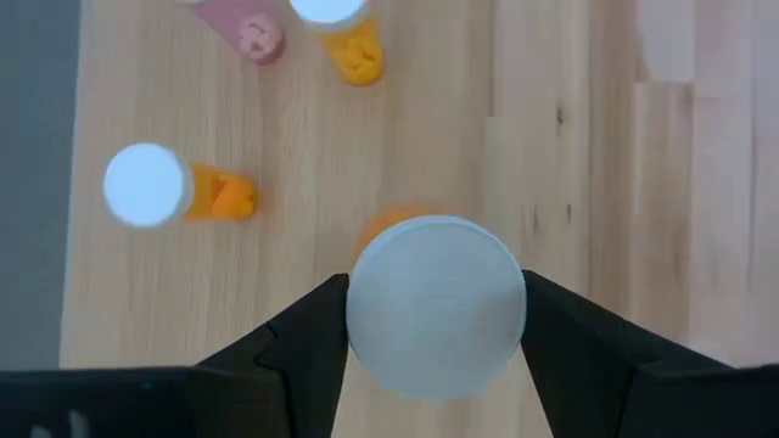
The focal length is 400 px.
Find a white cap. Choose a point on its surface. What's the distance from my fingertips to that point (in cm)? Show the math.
Where the fingertips would meet: at (430, 292), depth ≈ 11.0 cm
White cap: at (436, 298), depth ≈ 9.2 cm
Ahead = object depth - fingertip depth = 9.2 - 11.0 = -1.8 cm
Right of the fingertips ≈ 0.0 cm
Down from the fingertips ≈ -0.1 cm
Distance = sqrt(ahead^2 + right^2 + down^2) = sqrt((-1.8)^2 + 0.0^2 + (-0.1)^2) = 1.8 cm
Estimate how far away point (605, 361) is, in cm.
6.5
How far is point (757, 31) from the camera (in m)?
0.304
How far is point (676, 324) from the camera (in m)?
0.305
